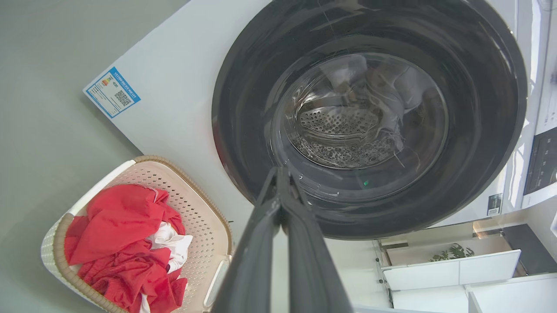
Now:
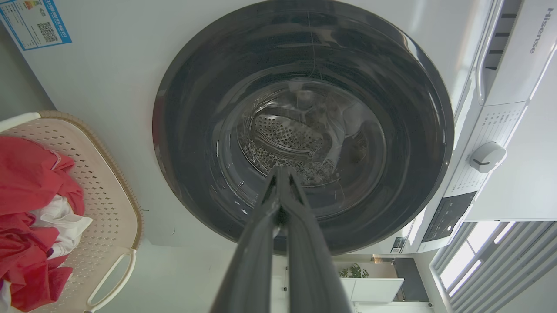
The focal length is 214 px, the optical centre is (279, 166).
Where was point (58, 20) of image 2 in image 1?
[127, 86]
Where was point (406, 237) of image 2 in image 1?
[502, 193]
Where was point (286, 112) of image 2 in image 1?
[328, 101]
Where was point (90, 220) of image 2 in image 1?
[191, 237]
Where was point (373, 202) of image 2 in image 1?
[448, 161]
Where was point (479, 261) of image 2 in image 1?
out of view
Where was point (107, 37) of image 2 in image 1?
[165, 87]
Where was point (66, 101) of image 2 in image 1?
[150, 147]
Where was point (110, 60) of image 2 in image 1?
[172, 104]
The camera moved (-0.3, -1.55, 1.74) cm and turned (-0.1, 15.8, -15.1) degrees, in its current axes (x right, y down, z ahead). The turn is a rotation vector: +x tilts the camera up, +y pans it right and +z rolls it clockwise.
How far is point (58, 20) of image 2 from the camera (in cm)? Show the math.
In image 1: (127, 86)
Lens distortion: too large to triangulate
Depth ~ 29.7 cm
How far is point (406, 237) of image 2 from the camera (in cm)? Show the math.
In image 1: (502, 193)
Lens distortion: too large to triangulate
Depth ~ 49.8 cm
